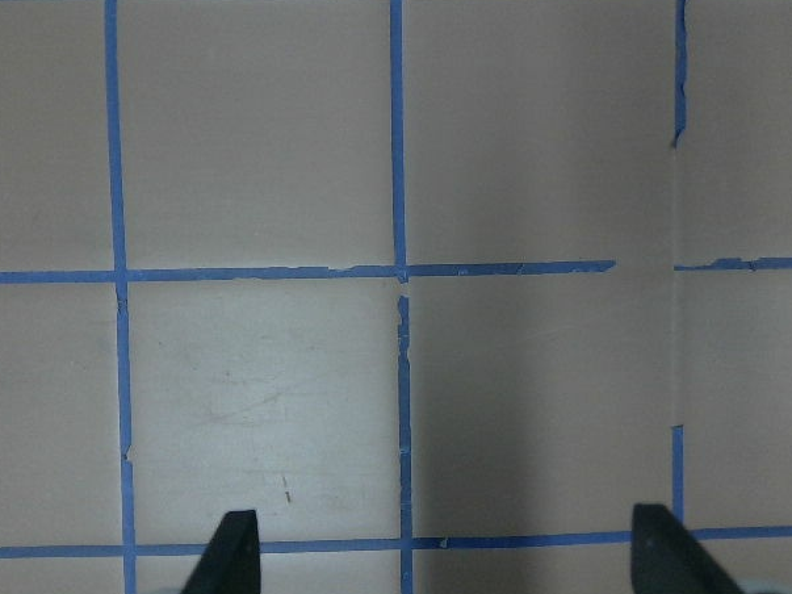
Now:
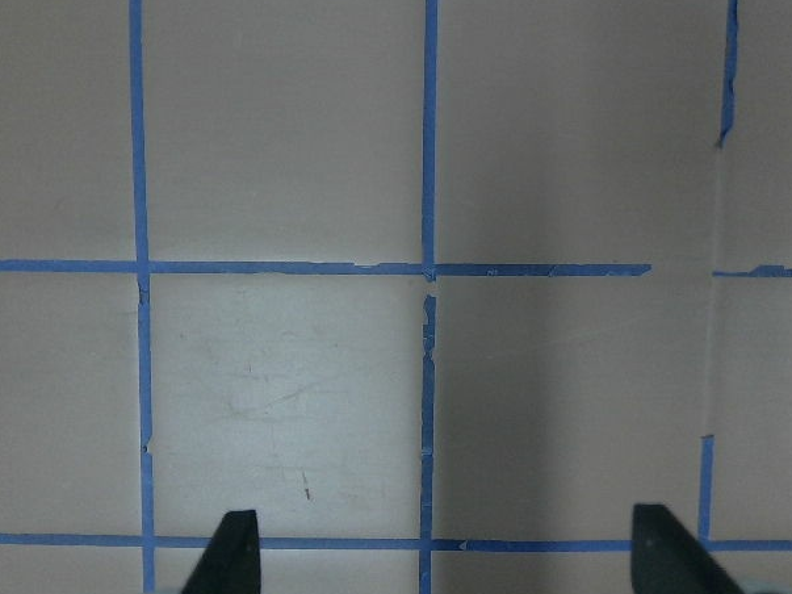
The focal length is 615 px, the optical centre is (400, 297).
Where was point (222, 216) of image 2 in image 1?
[198, 224]
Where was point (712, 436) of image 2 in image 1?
[681, 426]
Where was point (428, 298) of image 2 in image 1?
[402, 299]
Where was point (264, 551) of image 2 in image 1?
hidden
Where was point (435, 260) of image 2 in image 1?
[407, 262]
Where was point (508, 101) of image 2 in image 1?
[473, 108]
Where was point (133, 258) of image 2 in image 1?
[111, 267]
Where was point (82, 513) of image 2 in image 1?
[62, 524]
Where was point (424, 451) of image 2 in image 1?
[402, 450]
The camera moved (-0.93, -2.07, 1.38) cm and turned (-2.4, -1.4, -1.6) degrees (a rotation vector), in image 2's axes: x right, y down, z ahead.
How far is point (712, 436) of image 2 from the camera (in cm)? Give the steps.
Same point in image 1: (681, 426)
Lens distortion: small
Without the rotation = (681, 426) rotated by (2.4, 1.4, 1.6) degrees = (694, 409)
Shift in y = 409 − 436 = -27 px
Pixels from centre = 409 − 297 = 112 px
Depth = (focal length × move down − pixels from centre × move ahead) ÷ shift = (615 × (-2.07) − 112 × 1.38) ÷ (-27) = (-1273.05 − 154.56) ÷ (-27) = -1427.61 ÷ (-27) = 52.9 cm
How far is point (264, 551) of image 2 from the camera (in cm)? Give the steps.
Same point in image 1: hidden, so can't triangulate
Depth by eye ≈ 53.2 cm
